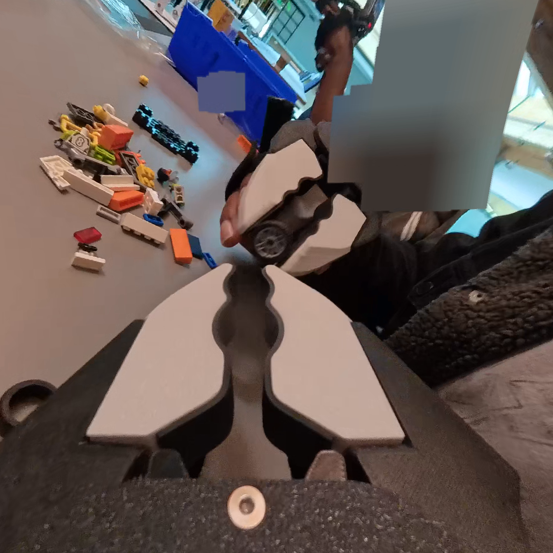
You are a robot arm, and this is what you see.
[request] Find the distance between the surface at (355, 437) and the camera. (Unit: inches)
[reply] 2.5 in.
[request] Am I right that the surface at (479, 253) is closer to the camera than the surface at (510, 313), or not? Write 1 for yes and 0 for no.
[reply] 0
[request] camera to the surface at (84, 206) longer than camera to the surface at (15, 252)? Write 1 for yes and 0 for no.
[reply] 1
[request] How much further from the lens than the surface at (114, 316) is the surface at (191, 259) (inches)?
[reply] 2.9 in.
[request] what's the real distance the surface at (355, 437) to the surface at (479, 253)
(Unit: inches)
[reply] 10.9 in.
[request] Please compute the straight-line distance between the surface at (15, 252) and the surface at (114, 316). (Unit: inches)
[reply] 2.3 in.
